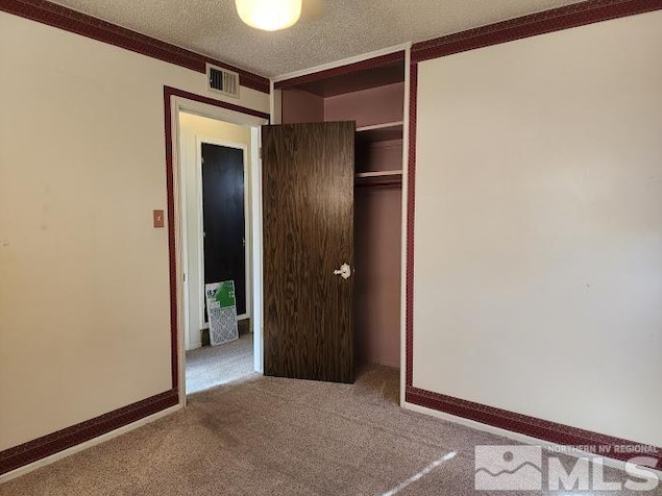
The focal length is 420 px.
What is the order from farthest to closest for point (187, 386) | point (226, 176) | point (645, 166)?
point (226, 176)
point (187, 386)
point (645, 166)

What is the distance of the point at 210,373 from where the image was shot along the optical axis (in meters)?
3.64

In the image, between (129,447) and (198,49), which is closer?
(129,447)

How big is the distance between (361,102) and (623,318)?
102 inches

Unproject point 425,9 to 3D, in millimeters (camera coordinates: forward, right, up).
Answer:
(2352, 530, 1330)

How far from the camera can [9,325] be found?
2.15m

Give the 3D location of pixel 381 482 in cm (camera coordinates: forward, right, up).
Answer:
(213, 25, -119)

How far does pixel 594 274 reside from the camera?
2.30 m

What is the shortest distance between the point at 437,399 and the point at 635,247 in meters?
1.50

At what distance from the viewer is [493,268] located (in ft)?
8.55

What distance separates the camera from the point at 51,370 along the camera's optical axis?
231 cm

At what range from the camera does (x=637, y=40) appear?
2.14 metres

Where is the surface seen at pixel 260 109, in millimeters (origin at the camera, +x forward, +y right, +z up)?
(3484, -586, 1143)

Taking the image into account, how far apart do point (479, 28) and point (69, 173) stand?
8.36 feet

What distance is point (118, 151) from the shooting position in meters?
2.56

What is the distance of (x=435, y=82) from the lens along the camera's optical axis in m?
2.77

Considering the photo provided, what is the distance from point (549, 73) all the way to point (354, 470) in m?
2.44

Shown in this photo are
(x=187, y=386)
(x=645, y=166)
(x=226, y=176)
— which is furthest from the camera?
(x=226, y=176)

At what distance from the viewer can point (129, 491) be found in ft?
6.78

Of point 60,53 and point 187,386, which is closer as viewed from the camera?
point 60,53

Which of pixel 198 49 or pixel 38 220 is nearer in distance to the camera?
pixel 38 220

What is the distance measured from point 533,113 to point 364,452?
2182 millimetres

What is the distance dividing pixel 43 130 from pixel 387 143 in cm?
247
